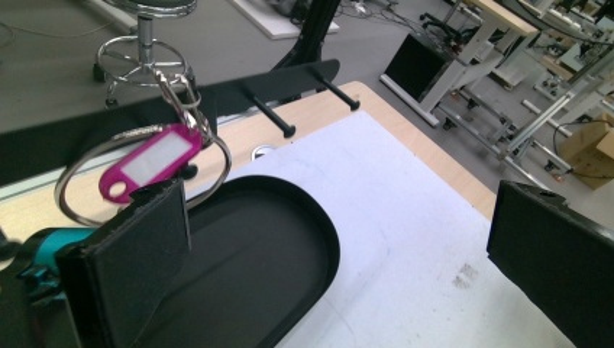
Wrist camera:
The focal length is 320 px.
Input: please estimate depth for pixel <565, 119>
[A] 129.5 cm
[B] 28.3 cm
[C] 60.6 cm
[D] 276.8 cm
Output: [D]
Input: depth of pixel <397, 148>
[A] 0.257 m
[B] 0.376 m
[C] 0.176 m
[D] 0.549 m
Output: [D]
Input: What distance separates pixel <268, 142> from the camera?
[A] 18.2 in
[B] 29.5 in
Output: [A]
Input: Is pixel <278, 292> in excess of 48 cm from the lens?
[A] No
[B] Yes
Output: [A]
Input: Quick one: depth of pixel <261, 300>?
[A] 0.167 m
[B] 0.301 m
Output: [B]
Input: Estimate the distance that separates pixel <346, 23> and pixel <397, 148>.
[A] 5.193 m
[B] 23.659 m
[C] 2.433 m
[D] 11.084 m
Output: [C]
